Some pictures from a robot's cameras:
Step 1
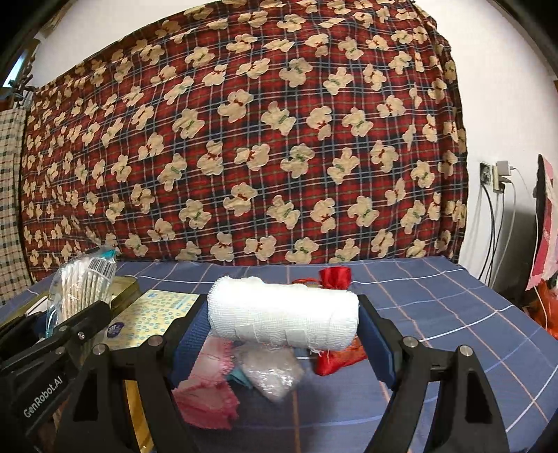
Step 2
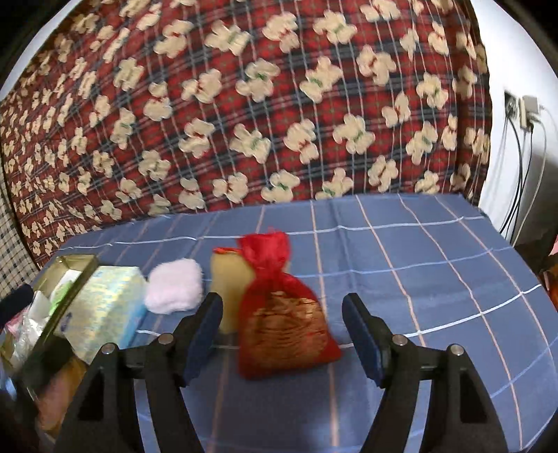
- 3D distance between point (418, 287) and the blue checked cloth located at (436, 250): 83 millimetres
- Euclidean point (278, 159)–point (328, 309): 277 millimetres
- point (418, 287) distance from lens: 198 millimetres
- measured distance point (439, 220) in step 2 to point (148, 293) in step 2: 435 millimetres
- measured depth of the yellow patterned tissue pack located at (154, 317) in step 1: 194 millimetres
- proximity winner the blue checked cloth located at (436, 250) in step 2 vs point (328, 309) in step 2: Point (328, 309) in step 2
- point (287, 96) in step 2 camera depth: 299 millimetres
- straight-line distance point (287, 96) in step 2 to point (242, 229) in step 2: 236 millimetres
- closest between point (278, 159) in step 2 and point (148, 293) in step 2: Point (148, 293) in step 2
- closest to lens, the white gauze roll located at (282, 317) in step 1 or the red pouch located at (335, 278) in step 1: The white gauze roll
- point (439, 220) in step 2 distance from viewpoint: 292 millimetres
